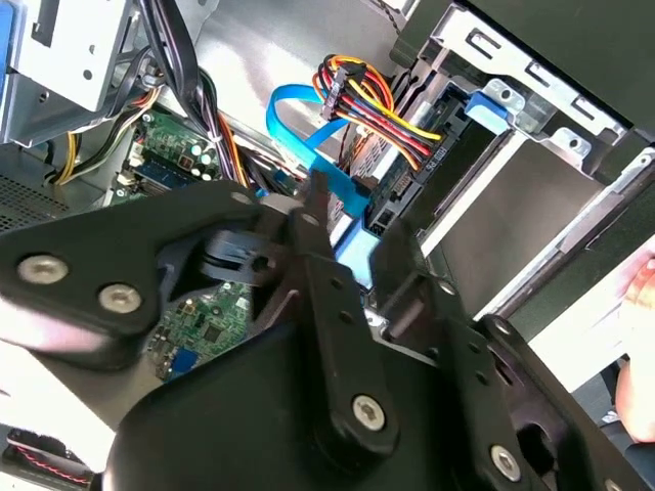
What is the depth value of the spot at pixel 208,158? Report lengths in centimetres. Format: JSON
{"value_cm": 31.5}
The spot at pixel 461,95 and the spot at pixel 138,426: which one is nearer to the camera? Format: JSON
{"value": "spot at pixel 138,426"}
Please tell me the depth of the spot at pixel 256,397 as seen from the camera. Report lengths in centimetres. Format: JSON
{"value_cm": 6.8}
